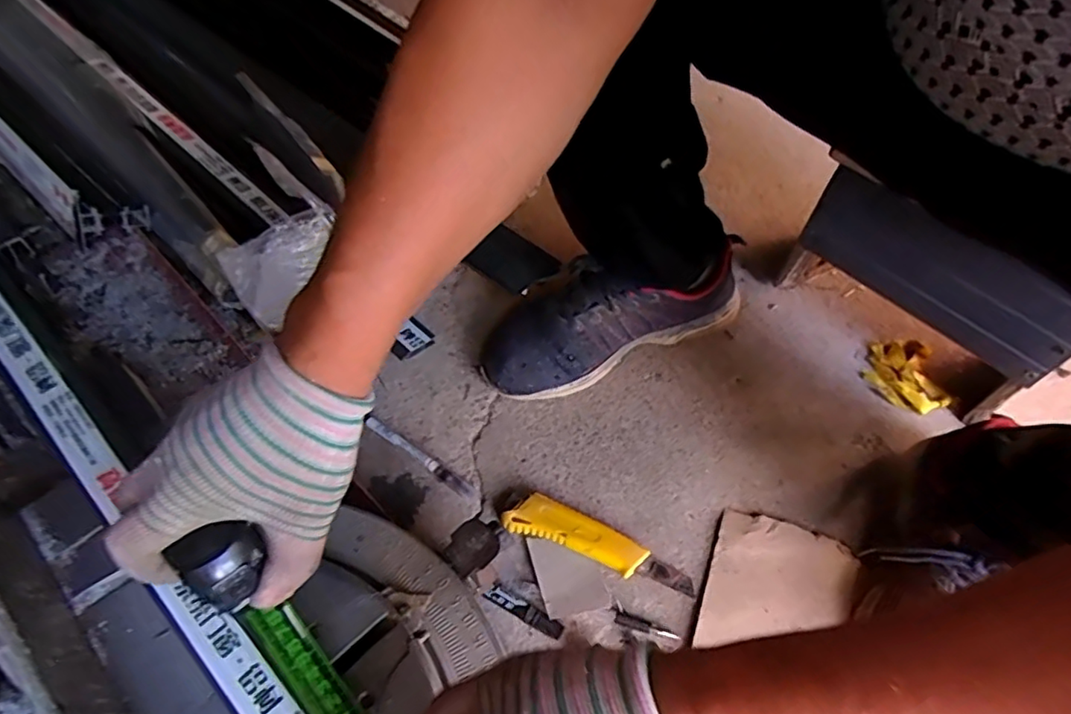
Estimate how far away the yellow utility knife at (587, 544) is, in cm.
51.8
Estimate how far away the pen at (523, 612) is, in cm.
48.5
